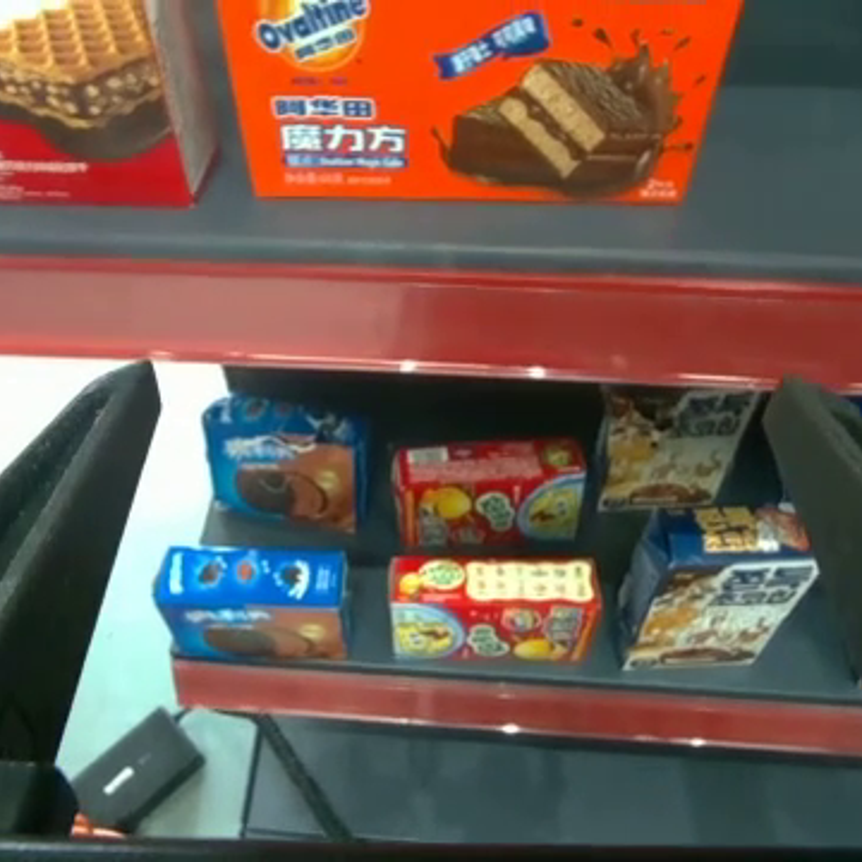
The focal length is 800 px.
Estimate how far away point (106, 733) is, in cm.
105.0
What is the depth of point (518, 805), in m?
0.880
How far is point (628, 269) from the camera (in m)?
0.290
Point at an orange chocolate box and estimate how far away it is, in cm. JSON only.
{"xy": [484, 96], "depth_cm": 27.6}
